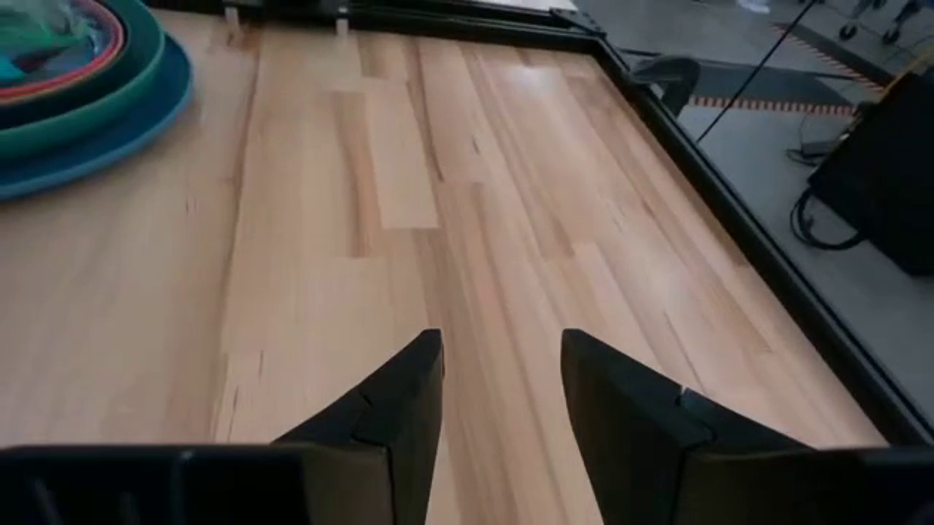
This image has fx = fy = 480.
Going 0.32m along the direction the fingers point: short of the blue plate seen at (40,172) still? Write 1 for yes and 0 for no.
0

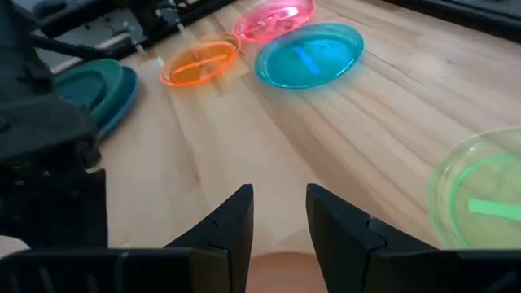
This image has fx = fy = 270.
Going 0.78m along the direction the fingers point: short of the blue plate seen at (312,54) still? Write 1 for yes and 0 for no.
0

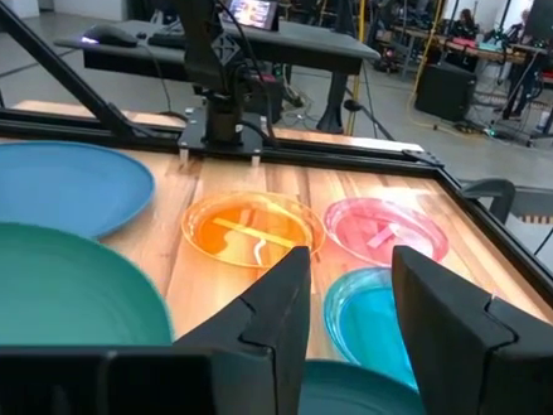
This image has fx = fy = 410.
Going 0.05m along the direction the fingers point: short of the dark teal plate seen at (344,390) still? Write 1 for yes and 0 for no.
1

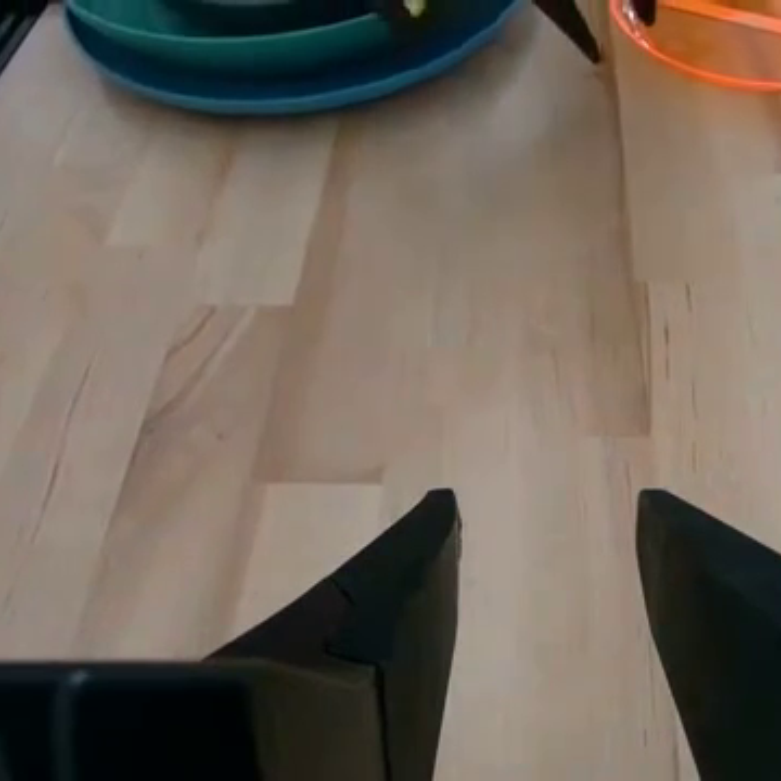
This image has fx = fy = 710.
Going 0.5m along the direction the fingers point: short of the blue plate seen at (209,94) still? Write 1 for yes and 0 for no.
0

